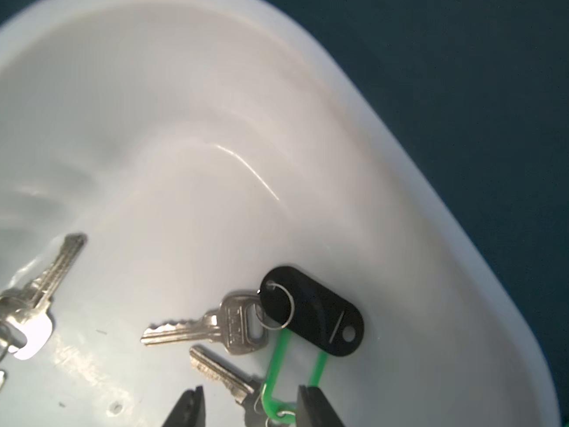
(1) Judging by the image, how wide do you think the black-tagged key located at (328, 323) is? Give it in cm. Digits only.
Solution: 2.2
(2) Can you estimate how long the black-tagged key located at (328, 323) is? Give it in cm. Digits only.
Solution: 4.8
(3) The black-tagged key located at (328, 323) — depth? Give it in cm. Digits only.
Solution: 12.3
